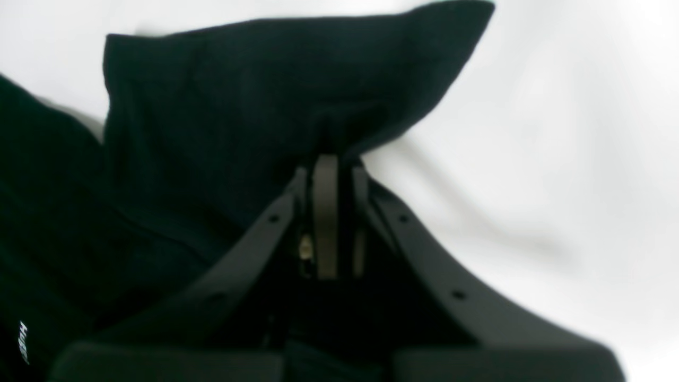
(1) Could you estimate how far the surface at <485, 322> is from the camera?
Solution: approx. 0.049 metres
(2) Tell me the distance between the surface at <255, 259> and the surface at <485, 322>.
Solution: approx. 0.048 metres
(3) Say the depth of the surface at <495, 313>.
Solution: approx. 0.051 metres
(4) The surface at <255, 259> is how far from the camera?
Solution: approx. 0.066 metres
